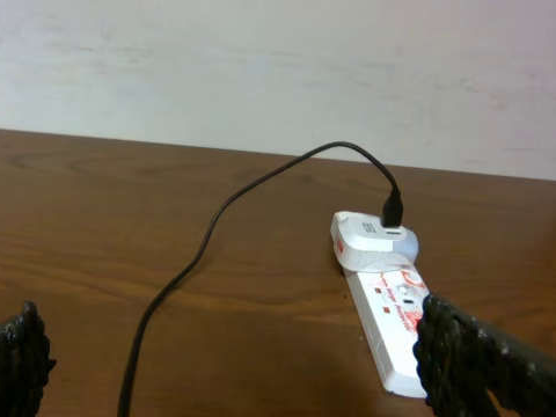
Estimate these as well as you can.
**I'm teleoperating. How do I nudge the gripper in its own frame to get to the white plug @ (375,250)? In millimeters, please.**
130 millimeters right, 99 millimeters down, 210 millimeters forward

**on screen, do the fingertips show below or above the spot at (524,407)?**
above

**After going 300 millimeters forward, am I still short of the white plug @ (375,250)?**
no

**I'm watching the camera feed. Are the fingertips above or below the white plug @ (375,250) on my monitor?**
below

